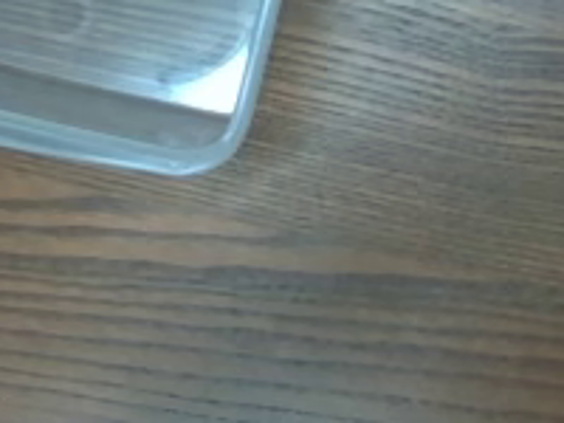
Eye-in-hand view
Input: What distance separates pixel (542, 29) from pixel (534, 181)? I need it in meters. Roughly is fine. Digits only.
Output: 0.05
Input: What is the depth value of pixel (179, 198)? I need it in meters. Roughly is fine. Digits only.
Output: 0.35
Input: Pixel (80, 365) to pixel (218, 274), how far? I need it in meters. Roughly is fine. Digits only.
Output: 0.07
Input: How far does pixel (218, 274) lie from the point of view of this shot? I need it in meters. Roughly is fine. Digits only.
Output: 0.35
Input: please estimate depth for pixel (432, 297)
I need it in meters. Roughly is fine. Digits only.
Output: 0.35
